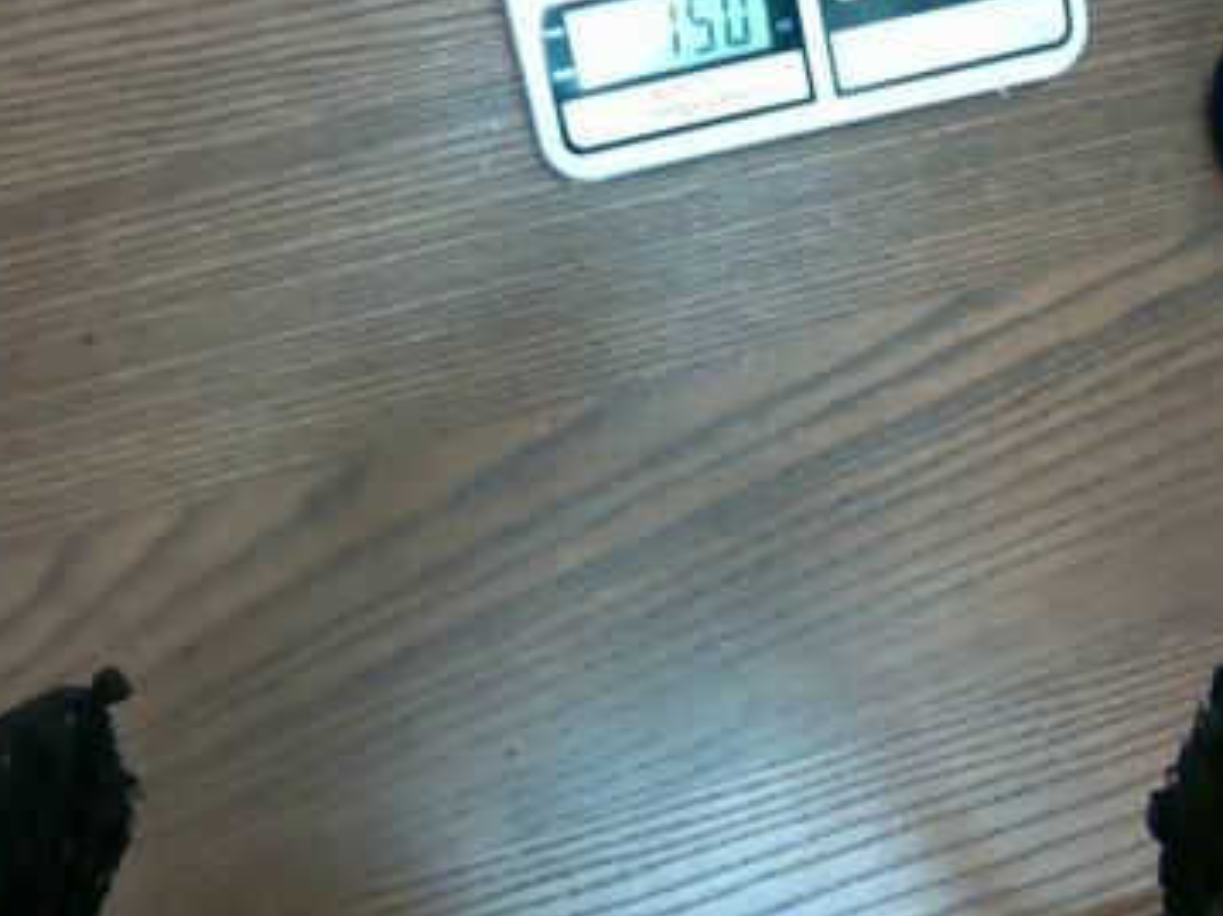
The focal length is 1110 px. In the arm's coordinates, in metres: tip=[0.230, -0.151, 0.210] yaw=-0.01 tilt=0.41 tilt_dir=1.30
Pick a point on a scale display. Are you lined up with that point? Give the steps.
Scale display: pixel (678, 29)
Where the gripper would land: (579, 431)
Offset right in the image: about 0.025 m
Offset up in the image: about 0.108 m
Image right, in the arm's axes = (cos(yaw), sin(yaw)) = (cos(-0.01), sin(-0.01)) = (1.000, -0.010)
Image up, in the arm's axes = (-sin(yaw), cos(yaw)) = (0.010, 1.000)
Move = offset right * image right + offset up * image up = 0.025 * (1.000, -0.010) + 0.108 * (0.010, 1.000) = (0.026, 0.108) m
Goal = tip + move = (0.230, -0.151) + (0.026, 0.108) = (0.256, -0.043) m
Length of the move = sqrt(0.026^2 + 0.108^2) = 0.111 m
Lined up (within 0.02 m)? 0.111 >= 0.02, so no
